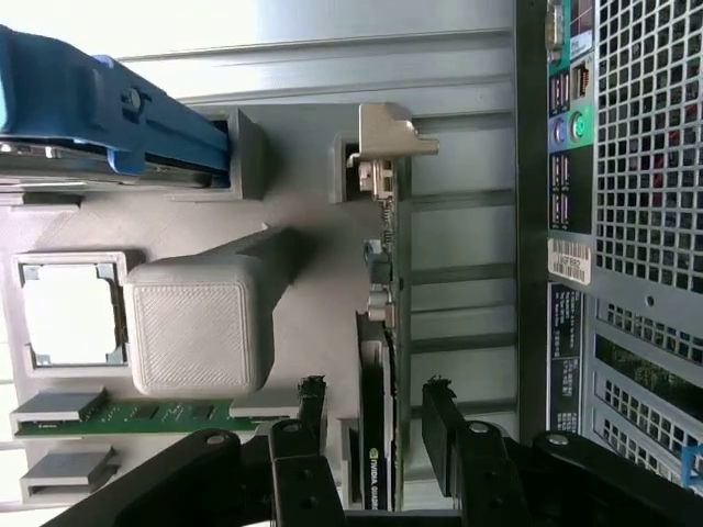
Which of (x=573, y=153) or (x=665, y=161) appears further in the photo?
(x=573, y=153)

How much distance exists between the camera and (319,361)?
0.779 feet

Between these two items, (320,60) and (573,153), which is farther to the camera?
(320,60)

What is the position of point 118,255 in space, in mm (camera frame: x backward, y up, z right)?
(-213, 7, -115)

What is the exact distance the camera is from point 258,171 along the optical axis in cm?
20.9

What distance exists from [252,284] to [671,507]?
0.087m

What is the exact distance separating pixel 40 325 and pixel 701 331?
274mm

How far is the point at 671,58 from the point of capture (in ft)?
0.425

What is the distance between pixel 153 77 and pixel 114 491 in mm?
204

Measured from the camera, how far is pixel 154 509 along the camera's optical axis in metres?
0.079

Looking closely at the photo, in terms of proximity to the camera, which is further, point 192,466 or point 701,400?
point 701,400

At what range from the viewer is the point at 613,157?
16.1 centimetres

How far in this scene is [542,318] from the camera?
8.85 inches

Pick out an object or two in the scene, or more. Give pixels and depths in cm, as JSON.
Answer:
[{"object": "green memory stick", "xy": [132, 418], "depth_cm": 22.1}, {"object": "raised grey block", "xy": [198, 329], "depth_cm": 8.9}, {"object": "gpu", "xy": [382, 329], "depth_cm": 16.6}, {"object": "barcode sticker", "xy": [567, 264], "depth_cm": 20.0}, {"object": "silver metal bracket", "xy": [385, 137], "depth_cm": 10.2}]

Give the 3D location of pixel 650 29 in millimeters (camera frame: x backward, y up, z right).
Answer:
(-137, 77, 96)

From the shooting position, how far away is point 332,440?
24.5cm

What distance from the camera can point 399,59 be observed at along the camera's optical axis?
21.7 centimetres

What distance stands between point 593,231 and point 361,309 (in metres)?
0.116
